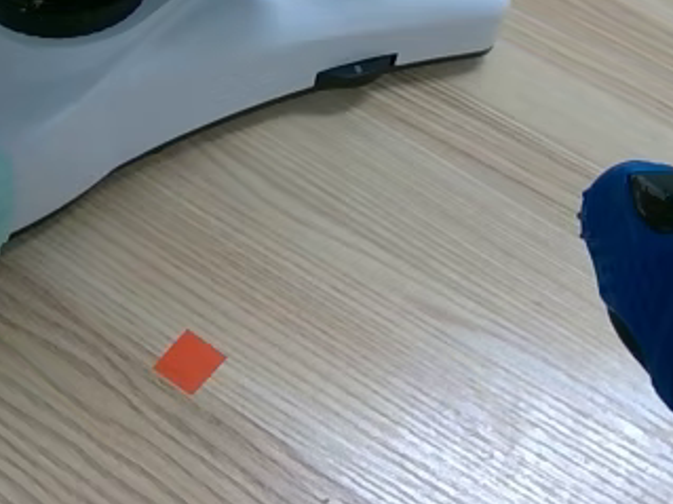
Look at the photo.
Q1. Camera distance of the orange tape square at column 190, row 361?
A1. 30.8 cm

